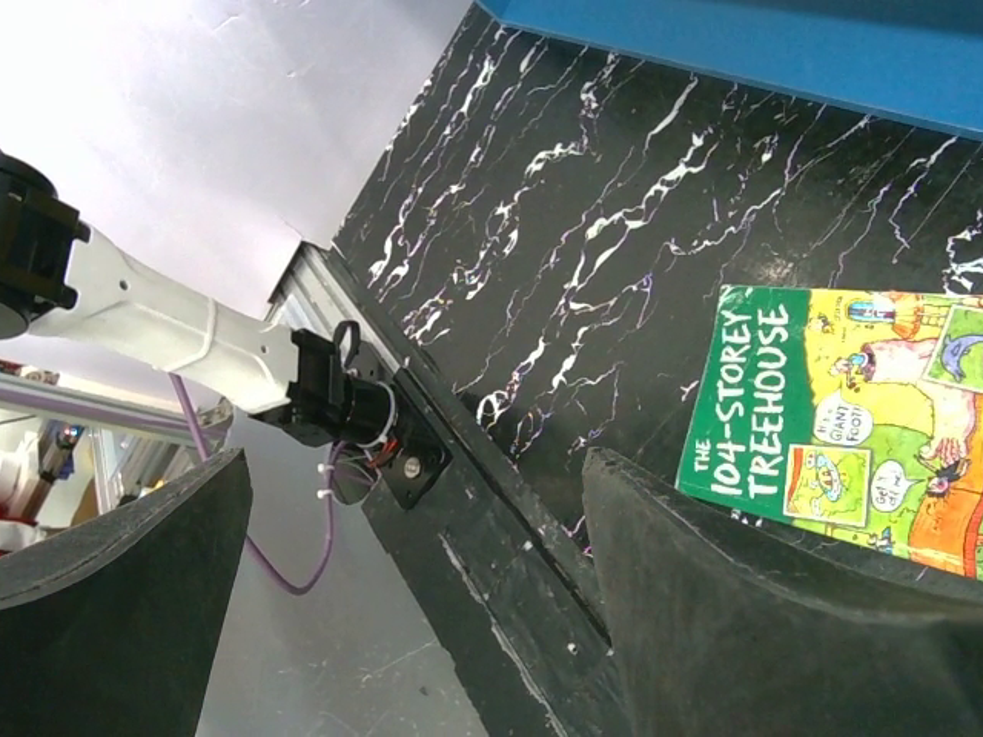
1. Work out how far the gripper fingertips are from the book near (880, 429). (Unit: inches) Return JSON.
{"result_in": 11.7}
